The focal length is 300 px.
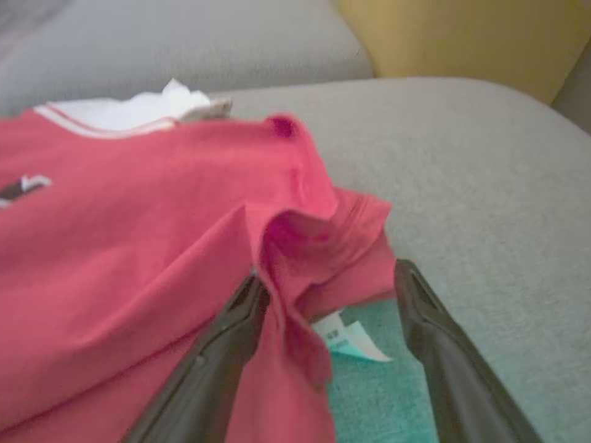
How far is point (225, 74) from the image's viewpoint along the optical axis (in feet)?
1.447

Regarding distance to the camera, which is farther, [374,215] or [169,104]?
[169,104]

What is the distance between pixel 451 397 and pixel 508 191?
179mm

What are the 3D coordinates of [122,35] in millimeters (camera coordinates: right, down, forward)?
(-244, -262, 469)

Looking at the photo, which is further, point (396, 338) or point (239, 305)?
point (396, 338)

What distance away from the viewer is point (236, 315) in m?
0.083

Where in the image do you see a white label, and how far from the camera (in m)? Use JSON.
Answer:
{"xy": [346, 338], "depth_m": 0.125}

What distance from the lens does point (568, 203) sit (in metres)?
0.183

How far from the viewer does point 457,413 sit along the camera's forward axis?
5.5cm

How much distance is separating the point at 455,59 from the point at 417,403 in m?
0.465

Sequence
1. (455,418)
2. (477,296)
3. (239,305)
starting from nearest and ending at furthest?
(455,418) < (239,305) < (477,296)

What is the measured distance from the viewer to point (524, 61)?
1.386ft

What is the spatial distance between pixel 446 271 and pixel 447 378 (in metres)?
0.097

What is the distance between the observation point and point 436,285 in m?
0.142

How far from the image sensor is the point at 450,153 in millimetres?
217

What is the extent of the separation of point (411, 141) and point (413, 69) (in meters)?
0.282

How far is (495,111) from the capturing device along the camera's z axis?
10.71 inches

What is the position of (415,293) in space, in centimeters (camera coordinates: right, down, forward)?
(3.6, 2.2, 8.6)
